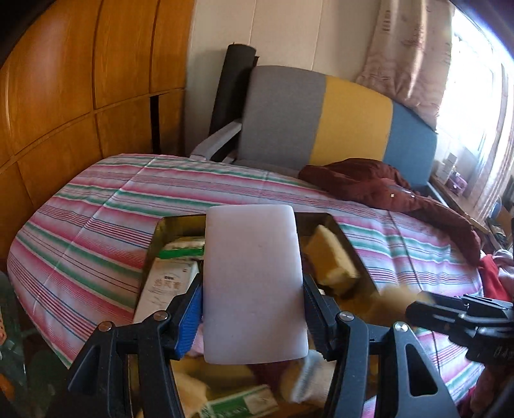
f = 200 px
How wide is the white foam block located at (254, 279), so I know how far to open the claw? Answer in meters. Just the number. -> 0.055
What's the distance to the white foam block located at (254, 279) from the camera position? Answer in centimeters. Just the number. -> 10.4
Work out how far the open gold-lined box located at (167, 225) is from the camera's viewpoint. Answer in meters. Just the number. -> 0.271
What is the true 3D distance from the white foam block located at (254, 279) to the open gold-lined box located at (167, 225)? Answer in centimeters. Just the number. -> 21.1
